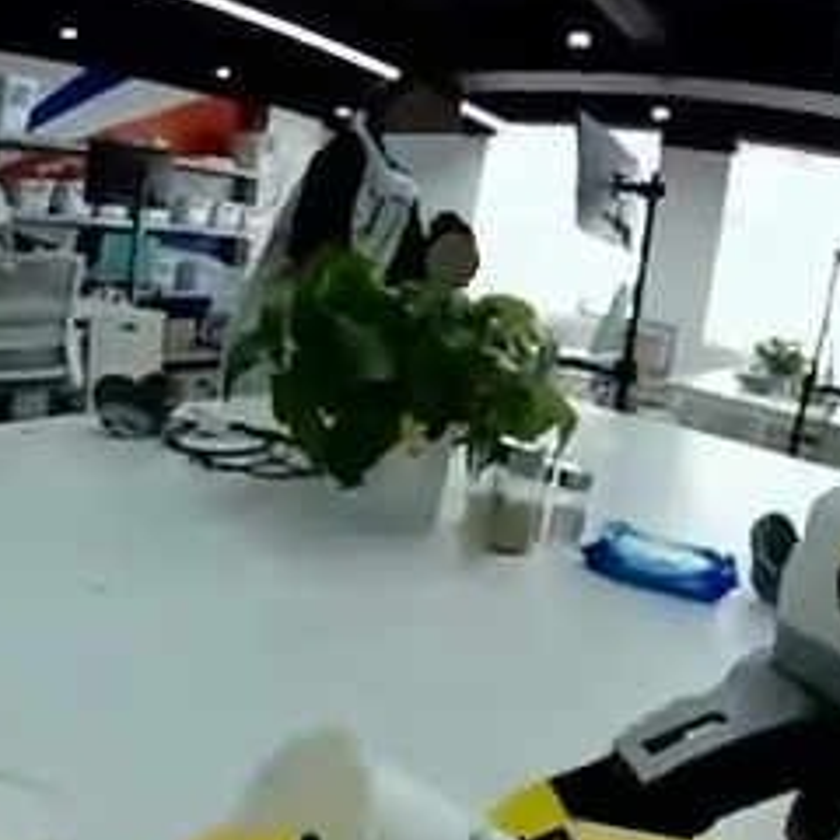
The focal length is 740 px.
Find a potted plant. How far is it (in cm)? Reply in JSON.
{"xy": [393, 372], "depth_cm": 73.9}
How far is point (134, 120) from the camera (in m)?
5.351
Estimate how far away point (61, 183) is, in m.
4.732
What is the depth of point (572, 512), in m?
0.874
